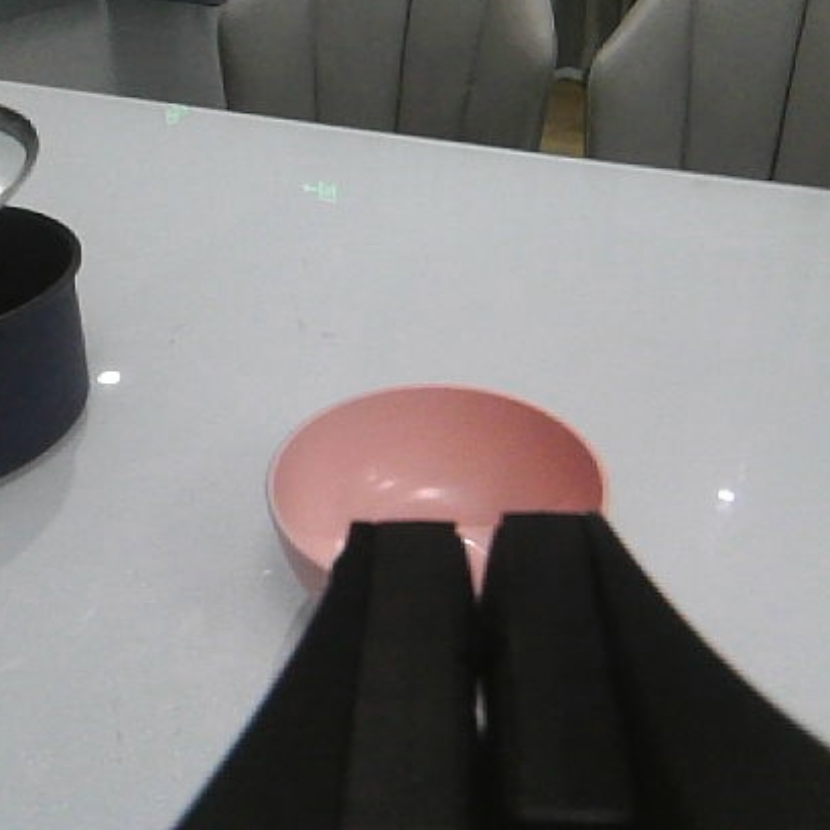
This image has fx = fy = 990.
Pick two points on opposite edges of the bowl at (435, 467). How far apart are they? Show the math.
Real size ≈ 13.3 cm
Edges: (268, 488), (603, 488)
Size in the image = 603 - 268 = 335 px
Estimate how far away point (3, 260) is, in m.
0.56
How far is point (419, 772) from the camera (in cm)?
7.6
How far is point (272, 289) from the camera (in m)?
0.66
